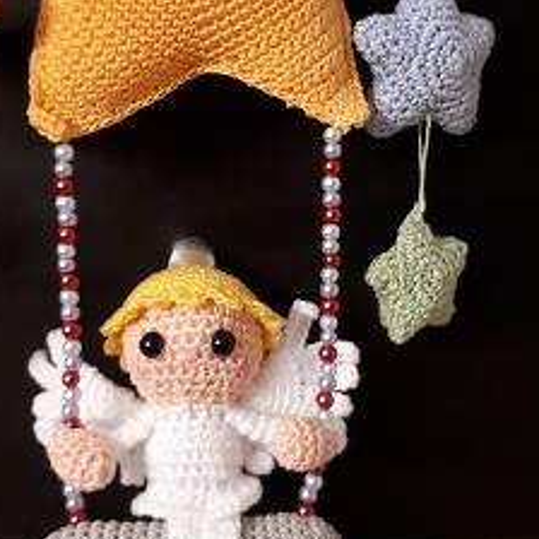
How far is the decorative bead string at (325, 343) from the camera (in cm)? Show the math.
Edges: (337, 129), (313, 514)
Physical size ≈ 14.7 cm
Size in the image = √((337 - 313)² + (514 - 129)²) = 386 px
Focal length ≈ 870 px
Distance from the camera = focal length · physical size / size in the image = 870 · 14.7 / 386 = 33.1 cm
